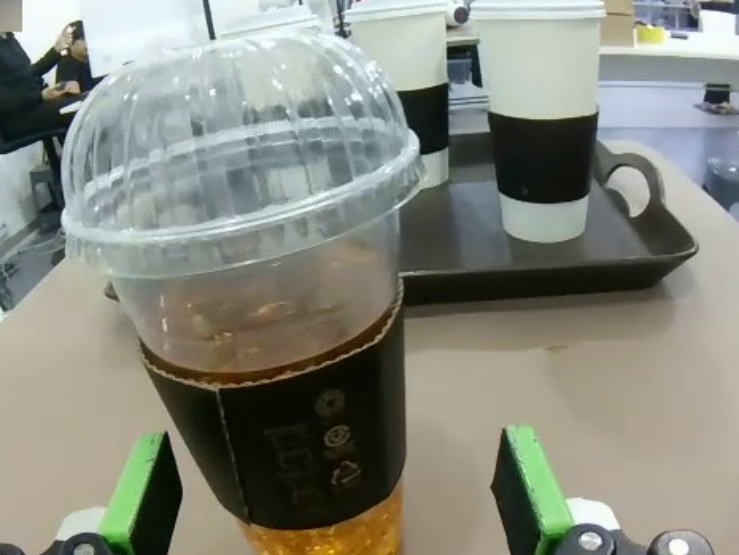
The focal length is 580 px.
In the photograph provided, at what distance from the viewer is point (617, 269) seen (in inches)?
12.49

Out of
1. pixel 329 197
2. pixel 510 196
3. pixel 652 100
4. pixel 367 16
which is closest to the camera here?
pixel 329 197

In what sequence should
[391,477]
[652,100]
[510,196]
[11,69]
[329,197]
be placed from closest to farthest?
[329,197]
[391,477]
[510,196]
[11,69]
[652,100]

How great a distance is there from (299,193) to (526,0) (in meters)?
0.272

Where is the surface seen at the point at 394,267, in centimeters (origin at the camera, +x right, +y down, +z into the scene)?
(0.6, -0.2, 13.9)

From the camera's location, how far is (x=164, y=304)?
118mm

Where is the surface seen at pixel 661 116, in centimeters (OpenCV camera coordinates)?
(226.8, -123.3, 394.6)

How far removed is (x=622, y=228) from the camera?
40.5cm

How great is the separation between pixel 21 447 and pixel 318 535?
206mm

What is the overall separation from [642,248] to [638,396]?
15.5 cm

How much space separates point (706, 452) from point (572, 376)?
80 millimetres

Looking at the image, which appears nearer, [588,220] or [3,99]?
[588,220]

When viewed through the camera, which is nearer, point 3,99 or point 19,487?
point 19,487

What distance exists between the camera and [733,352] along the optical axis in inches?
10.48

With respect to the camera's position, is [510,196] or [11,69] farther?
[11,69]

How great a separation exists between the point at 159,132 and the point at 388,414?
0.092 metres

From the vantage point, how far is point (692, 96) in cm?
404.6

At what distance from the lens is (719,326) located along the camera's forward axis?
0.943ft

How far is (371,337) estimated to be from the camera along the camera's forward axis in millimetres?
136

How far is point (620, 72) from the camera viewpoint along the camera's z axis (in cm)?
139.0

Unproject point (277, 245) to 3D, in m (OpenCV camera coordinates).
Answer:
(-0.017, -0.006, 0.106)

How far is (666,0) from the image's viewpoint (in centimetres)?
432.0

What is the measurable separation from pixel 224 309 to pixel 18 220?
3.573 metres
